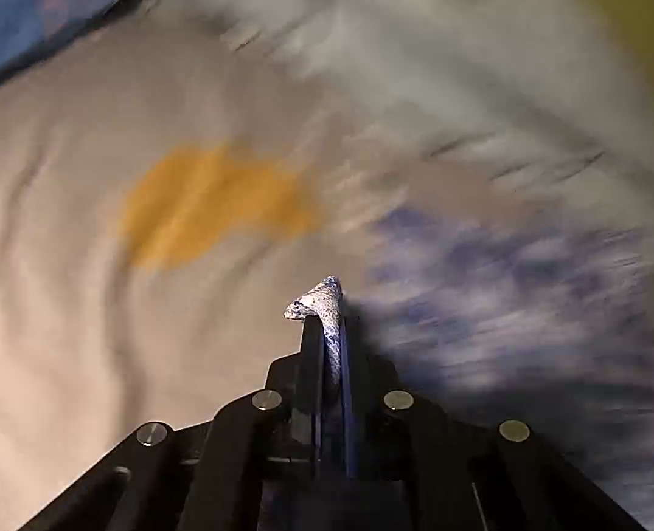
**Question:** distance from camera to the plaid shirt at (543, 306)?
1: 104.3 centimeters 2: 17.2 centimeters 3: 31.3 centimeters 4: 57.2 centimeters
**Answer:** 3

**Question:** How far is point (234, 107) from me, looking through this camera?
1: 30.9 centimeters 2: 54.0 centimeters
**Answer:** 1

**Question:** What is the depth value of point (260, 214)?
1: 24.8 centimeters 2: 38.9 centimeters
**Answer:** 1

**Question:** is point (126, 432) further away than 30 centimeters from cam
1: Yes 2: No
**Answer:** 2

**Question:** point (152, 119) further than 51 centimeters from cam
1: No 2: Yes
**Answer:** 1

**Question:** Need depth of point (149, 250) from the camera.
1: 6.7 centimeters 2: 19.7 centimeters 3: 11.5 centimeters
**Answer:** 2

